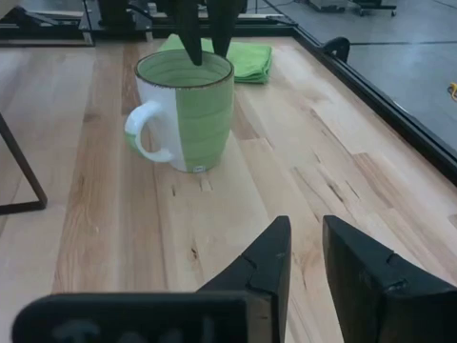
how far till the fingertips are even with the dark shelf leg at <1, 210>
A: 20.0 centimeters B: 14.2 centimeters
-> B
How far does the green mug lie from the point of view of this shot?
A: 46.3 centimeters B: 25.5 centimeters
-> B
Gripper-to-green mug alignment offset, please.
A: right: 8.6 centimeters and down: 3.0 centimeters B: left: 8.6 centimeters and down: 3.0 centimeters C: left: 8.6 centimeters and up: 3.0 centimeters D: right: 8.6 centimeters and up: 3.0 centimeters
-> C
lateral delta fingertips to the dark shelf leg at <1, 210>
A: right: 25.0 centimeters B: left: 25.0 centimeters
-> B
